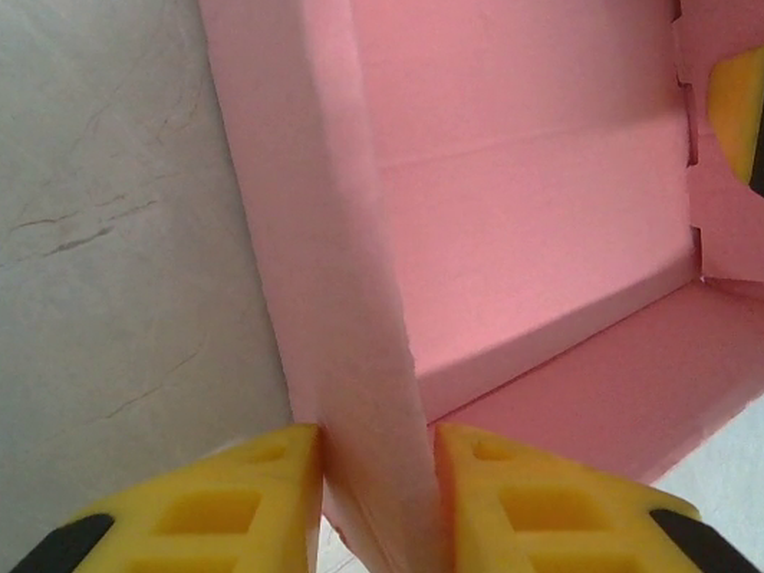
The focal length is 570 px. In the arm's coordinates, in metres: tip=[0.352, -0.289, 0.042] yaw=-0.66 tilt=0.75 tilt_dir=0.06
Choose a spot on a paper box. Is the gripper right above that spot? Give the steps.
Paper box: at (510, 236)
Where the gripper would land: (315, 423)
Offset right in the picture ≈ 0.052 m
Offset up in the picture ≈ 0.036 m
Picture right, in the arm's axes = (cos(yaw), sin(yaw)) = (cos(-0.66), sin(-0.66)) = (0.790, -0.613)
Picture up, in the arm's axes = (-sin(yaw), cos(yaw)) = (0.613, 0.790)
Move = offset right × picture right + offset up × picture up = 0.052 × (0.790, -0.613) + 0.036 × (0.613, 0.790) = (0.063, -0.003) m
Goal = tip + move = (0.352, -0.289) + (0.063, -0.003) = (0.415, -0.292) m
Distance to move = √(0.063² + (-0.003)²) = 0.063 m
Lined up (within 0.02 m)? 0.063 ≥ 0.02, so no
